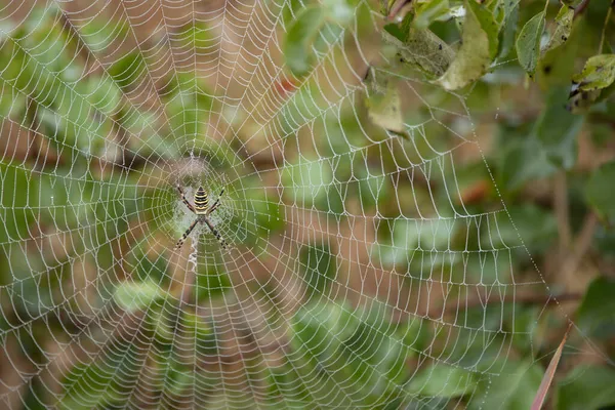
the green leaf located at 559,129 broader than 1.2 centimeters
Write 1 for yes and 0 for no.

1

the twig located at 604,31, width
(Unit: centimeters) Reply in plain English.

The real-world width of the twig located at 604,31 is close to 0.2 centimeters.

Which one is closer to the lens, the yellow-green leaf located at 422,51 or the green leaf located at 559,129, in this image? Reply in plain English.

The nearer to the camera, of the yellow-green leaf located at 422,51 and the green leaf located at 559,129, is the yellow-green leaf.

